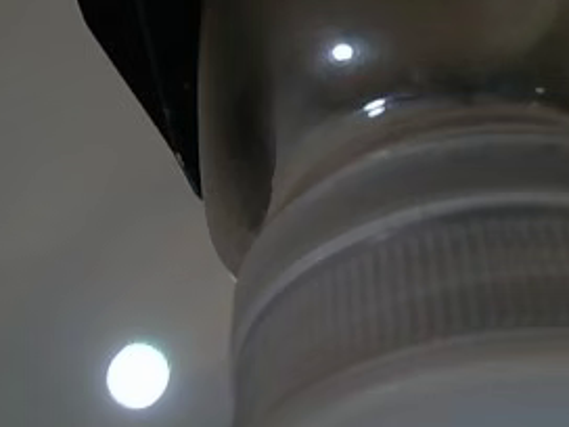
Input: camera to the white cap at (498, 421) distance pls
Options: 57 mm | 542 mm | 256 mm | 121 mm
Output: 57 mm
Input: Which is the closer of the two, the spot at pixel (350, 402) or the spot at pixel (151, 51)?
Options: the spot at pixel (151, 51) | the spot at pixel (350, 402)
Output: the spot at pixel (350, 402)
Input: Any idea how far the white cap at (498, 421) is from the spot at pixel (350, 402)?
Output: 11 mm.
